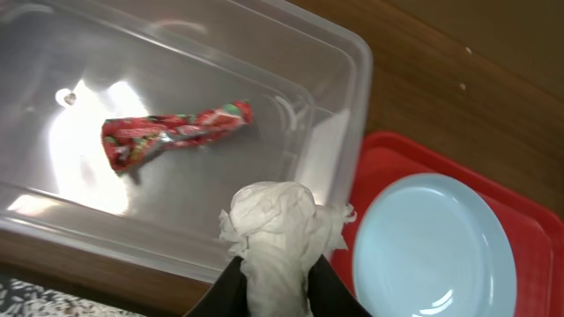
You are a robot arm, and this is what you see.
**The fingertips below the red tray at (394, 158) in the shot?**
Yes

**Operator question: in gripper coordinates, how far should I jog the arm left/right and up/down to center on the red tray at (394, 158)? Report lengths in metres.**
0.123 m right, 0.065 m down

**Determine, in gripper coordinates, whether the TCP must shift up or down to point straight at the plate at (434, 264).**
Down

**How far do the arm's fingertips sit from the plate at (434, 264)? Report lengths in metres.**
About 0.265 m

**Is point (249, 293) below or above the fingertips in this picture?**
Below

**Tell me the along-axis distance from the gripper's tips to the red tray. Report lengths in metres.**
About 0.212 m

